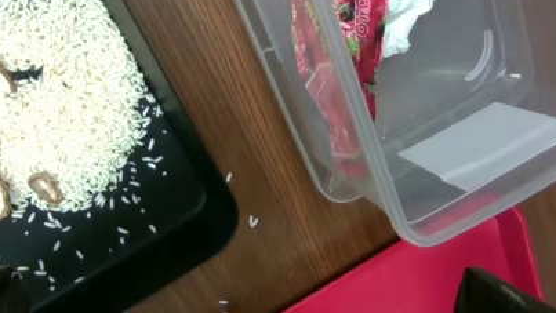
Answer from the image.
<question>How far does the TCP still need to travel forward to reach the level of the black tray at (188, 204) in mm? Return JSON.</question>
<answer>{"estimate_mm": 162}</answer>
